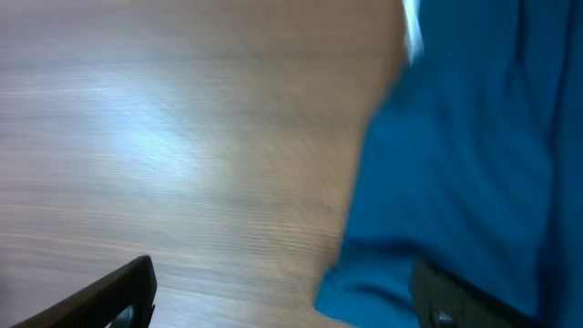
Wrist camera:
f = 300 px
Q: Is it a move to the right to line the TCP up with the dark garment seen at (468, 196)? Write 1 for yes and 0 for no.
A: 1
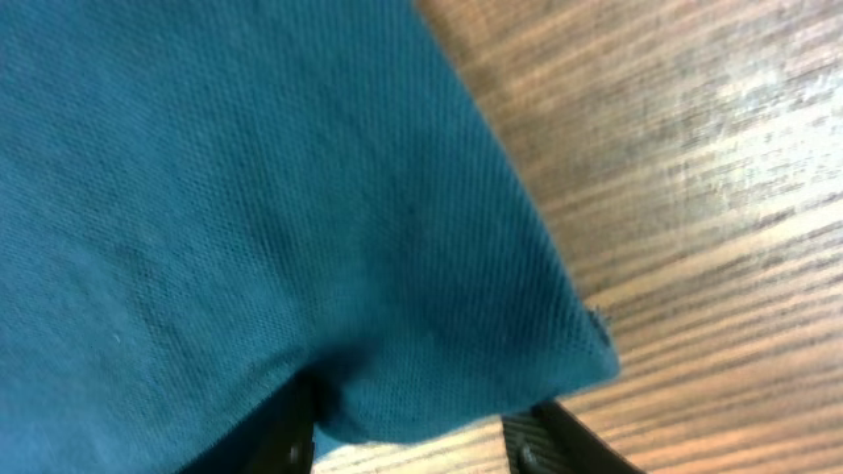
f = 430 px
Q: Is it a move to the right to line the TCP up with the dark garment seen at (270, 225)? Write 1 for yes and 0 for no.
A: 0
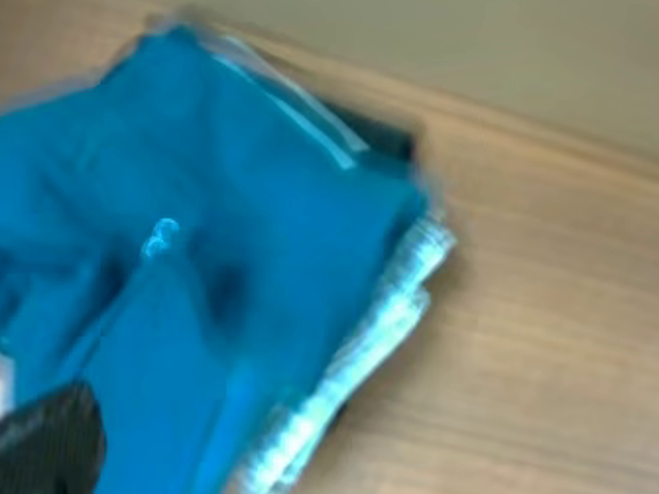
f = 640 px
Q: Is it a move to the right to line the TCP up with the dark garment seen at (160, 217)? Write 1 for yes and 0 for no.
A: 0
